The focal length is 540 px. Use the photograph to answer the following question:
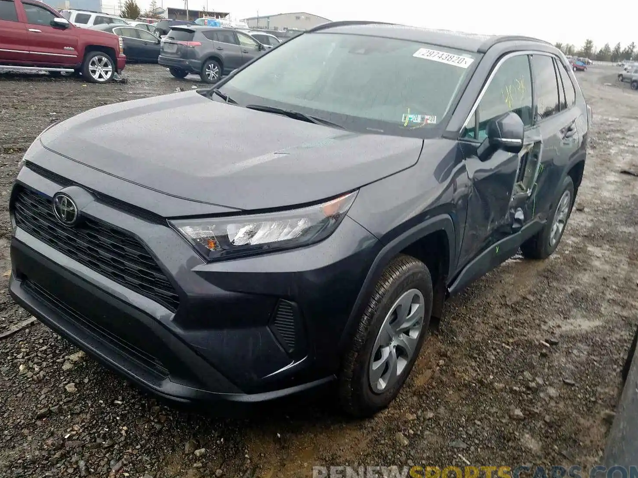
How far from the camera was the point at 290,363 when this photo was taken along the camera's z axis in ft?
6.50

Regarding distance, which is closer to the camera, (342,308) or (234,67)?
(342,308)

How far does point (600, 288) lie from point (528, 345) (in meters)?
1.33

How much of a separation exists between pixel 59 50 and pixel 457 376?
1197cm

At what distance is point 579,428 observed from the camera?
2.66m

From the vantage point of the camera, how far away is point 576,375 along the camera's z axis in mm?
3103

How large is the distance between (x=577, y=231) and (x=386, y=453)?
417cm

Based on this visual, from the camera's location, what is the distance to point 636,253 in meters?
5.08

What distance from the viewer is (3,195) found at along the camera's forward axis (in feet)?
15.8

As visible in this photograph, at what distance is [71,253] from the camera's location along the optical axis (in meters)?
2.13

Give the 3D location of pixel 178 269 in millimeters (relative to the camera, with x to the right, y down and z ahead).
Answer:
(-476, 105, 1827)

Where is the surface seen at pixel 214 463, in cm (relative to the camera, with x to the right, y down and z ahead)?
(-44, 93, 222)

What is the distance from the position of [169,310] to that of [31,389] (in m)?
1.13

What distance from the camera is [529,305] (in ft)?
12.8

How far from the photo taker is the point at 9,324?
9.81 ft

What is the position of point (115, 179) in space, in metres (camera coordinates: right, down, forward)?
(-0.76, -0.22, 2.02)

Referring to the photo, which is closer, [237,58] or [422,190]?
[422,190]

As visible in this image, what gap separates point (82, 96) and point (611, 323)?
32.6ft

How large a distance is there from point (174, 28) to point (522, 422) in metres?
14.4

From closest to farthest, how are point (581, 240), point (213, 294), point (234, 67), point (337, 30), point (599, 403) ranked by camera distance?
point (213, 294) → point (599, 403) → point (337, 30) → point (581, 240) → point (234, 67)

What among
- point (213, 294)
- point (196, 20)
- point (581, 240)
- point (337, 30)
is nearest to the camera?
point (213, 294)

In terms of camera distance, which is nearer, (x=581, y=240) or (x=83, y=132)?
(x=83, y=132)

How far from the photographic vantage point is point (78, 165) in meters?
2.15
